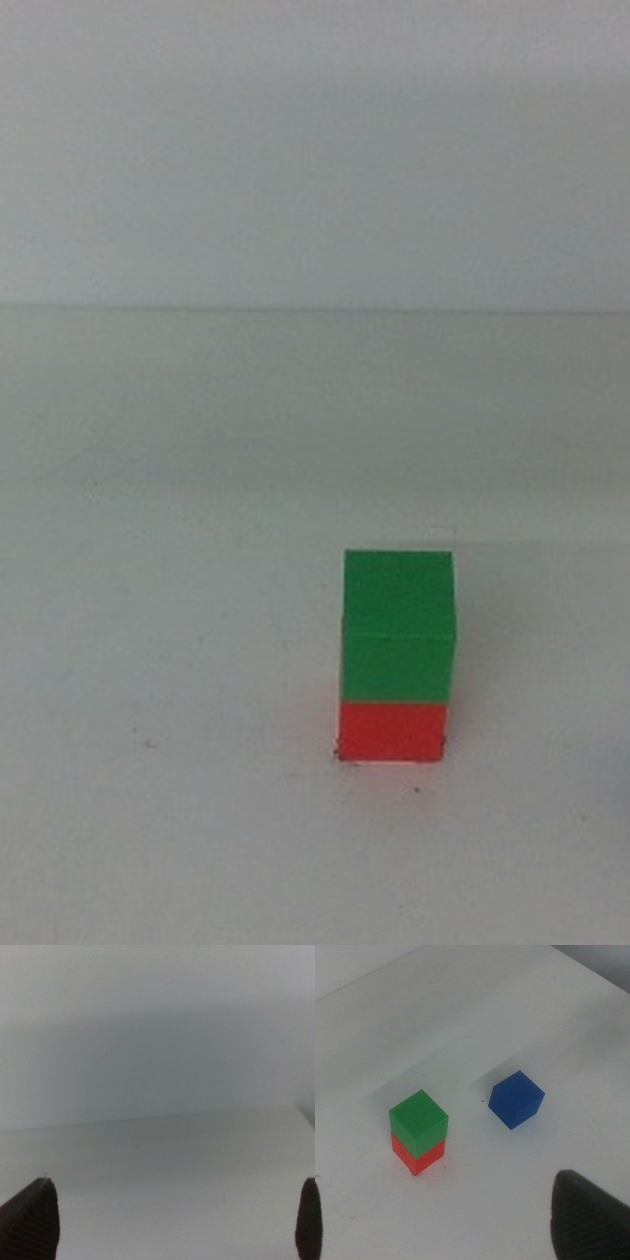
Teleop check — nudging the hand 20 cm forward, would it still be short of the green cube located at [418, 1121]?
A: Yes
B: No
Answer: A
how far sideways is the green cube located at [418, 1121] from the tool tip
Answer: left 1 cm
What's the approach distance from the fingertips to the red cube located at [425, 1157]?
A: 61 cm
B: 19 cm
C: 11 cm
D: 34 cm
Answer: D
